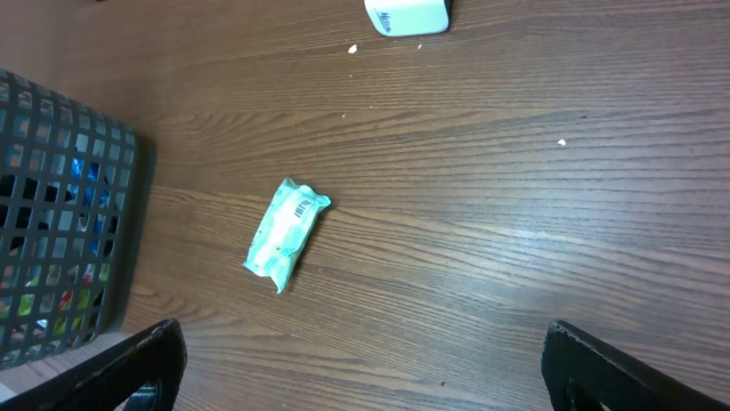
[request] Along the tool's pointing axis, how far past the tip is the teal packet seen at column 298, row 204 (centimeters)? Digits only.
[reply] 32.8
[request] Which side of the fingers is the teal packet on, and how far over (centimeters)?
[reply] 7.8 left
